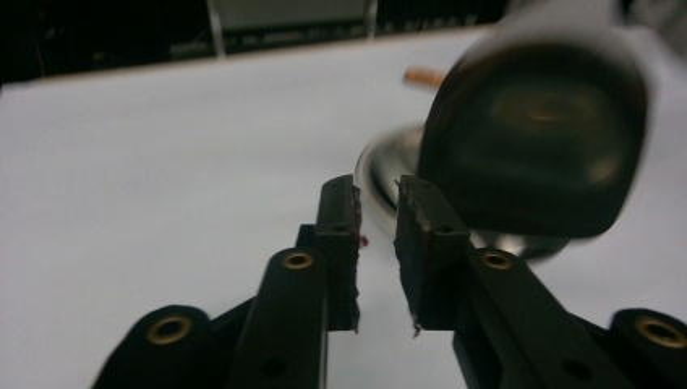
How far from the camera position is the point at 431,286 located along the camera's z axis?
0.249 ft

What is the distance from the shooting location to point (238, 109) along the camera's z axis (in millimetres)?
306

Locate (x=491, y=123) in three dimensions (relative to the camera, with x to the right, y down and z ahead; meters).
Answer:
(0.060, -0.029, 0.141)

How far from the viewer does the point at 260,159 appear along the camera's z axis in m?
0.26

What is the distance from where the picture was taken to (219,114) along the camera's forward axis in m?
0.30

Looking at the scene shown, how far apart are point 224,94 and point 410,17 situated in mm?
2037

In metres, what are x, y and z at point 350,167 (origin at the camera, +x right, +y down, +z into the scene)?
(0.005, -0.020, 0.255)

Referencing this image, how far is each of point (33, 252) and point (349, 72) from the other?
0.30 metres

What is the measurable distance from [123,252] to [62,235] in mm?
40

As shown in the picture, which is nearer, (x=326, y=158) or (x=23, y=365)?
(x=23, y=365)

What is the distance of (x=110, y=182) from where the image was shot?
23.1 centimetres

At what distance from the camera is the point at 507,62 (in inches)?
5.08

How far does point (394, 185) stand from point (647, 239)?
160 millimetres

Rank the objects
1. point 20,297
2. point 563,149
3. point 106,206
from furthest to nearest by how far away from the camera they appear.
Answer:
1. point 106,206
2. point 20,297
3. point 563,149

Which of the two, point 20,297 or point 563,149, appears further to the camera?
point 20,297

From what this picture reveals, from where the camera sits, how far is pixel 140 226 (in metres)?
0.20

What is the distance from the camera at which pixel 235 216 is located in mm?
215

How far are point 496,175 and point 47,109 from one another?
0.34 m

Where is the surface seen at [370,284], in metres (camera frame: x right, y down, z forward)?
(0.014, 0.047, 0.185)

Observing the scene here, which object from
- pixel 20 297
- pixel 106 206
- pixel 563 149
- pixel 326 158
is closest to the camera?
pixel 563 149

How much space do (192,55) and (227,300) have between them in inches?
78.38

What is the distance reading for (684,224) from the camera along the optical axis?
0.23 metres

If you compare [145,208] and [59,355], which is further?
[145,208]
